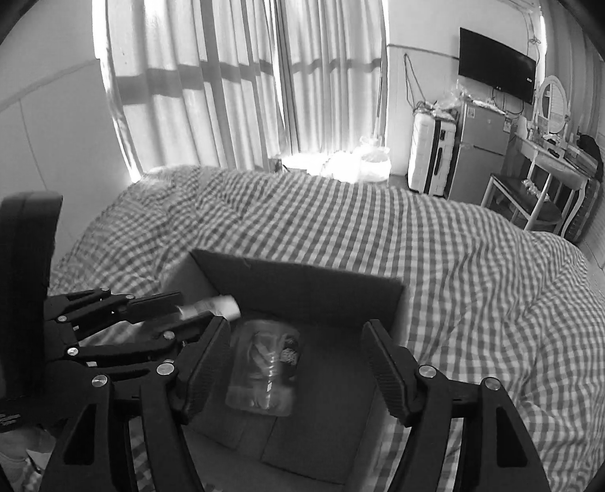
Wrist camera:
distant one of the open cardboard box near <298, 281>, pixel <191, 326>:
the open cardboard box near <298, 281>
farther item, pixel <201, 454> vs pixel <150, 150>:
pixel <150, 150>
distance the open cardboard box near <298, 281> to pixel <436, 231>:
26.1 cm
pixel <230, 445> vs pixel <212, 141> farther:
pixel <212, 141>
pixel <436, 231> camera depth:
34.9 cm
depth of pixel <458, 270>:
29.5 cm
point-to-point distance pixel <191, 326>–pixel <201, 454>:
17.5 cm
